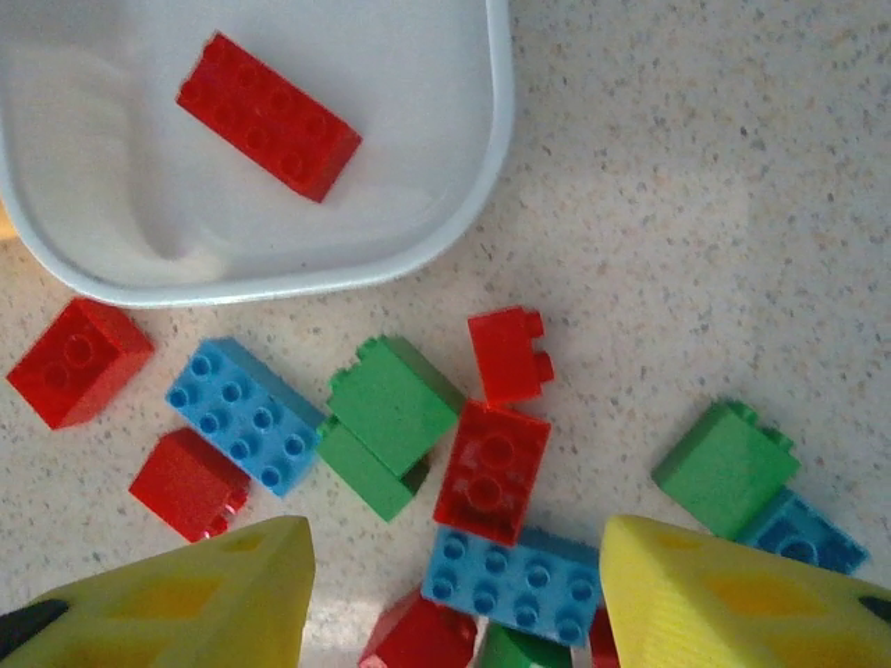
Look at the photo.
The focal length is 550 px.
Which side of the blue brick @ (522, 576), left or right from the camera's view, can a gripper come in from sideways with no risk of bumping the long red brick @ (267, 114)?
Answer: Right.
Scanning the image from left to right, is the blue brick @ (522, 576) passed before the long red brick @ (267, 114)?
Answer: No.
